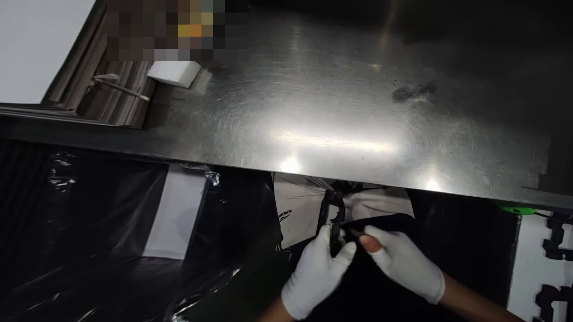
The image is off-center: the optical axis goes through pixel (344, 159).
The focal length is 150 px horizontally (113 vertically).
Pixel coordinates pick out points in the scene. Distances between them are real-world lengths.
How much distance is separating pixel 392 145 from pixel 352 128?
0.261 ft

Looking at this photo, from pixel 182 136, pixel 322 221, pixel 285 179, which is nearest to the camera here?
pixel 182 136

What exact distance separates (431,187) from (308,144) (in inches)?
9.26

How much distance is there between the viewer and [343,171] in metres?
0.249

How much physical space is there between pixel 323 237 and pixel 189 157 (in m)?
0.293

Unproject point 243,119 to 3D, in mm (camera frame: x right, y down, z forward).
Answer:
(-175, -91, 252)

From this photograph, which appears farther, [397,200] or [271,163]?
[397,200]

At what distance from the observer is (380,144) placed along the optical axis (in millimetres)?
254

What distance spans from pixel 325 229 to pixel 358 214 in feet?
0.385

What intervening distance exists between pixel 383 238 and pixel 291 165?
21.3 cm

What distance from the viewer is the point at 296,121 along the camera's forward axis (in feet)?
0.836

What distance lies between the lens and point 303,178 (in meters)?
0.422

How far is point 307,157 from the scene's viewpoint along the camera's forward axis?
247mm

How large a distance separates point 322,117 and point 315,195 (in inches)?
10.58

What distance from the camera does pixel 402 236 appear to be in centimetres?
24.2

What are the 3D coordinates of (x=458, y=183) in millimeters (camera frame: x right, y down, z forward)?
(200, 54, 258)

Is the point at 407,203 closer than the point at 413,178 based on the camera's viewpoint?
No

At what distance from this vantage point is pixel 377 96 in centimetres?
26.4

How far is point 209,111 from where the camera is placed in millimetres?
251

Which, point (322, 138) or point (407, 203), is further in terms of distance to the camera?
point (407, 203)

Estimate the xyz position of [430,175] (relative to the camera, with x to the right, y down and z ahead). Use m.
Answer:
(0.149, 0.035, 0.255)

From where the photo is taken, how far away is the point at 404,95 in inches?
10.44

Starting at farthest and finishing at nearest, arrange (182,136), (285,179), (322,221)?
(285,179)
(322,221)
(182,136)
